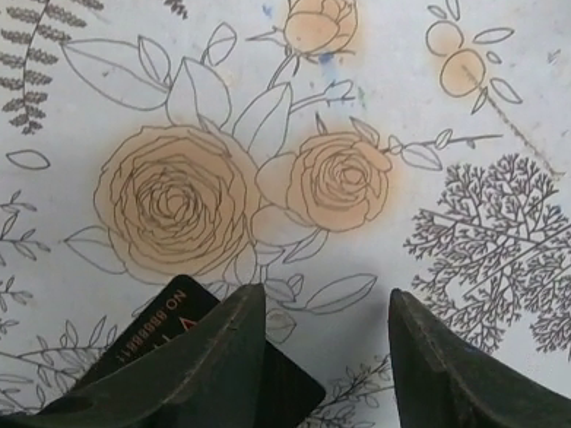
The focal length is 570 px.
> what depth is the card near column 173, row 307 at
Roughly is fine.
About 15 centimetres.
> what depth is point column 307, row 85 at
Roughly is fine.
About 14 centimetres.
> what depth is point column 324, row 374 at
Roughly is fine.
About 16 centimetres.
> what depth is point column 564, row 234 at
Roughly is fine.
About 16 centimetres.
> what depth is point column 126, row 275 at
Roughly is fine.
About 15 centimetres.
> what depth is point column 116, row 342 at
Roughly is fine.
About 15 centimetres.
